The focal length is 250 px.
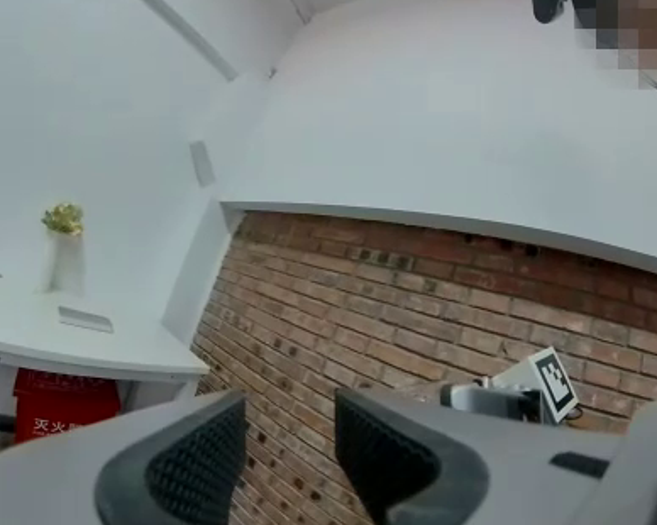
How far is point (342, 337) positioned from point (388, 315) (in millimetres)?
165

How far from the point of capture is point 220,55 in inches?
42.61

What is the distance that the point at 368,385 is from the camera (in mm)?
730

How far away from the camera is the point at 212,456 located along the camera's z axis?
2.95 inches

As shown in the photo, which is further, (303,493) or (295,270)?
(295,270)

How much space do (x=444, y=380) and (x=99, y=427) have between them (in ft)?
2.497

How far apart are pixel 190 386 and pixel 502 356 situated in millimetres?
961

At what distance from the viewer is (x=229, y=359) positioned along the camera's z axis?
0.990 metres

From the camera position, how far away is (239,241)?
3.996ft

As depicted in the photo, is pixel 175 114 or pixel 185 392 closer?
pixel 185 392

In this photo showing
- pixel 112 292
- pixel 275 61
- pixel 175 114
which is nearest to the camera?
pixel 112 292

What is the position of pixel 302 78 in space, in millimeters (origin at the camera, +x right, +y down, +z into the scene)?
(-117, -1011, 1233)

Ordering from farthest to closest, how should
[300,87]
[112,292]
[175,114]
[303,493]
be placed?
[300,87]
[175,114]
[112,292]
[303,493]

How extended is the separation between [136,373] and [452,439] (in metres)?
0.786

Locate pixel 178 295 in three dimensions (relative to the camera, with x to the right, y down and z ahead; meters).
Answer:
(-0.697, 0.154, 1.061)

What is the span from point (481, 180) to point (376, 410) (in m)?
0.749

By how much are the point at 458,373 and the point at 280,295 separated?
0.675 metres

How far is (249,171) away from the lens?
1.134 metres

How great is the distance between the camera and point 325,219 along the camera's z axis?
3.360 ft

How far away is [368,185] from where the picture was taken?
0.811 meters

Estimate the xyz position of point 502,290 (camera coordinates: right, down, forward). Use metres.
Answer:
(0.492, 0.075, 0.666)

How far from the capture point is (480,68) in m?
0.766

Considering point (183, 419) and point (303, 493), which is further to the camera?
point (303, 493)
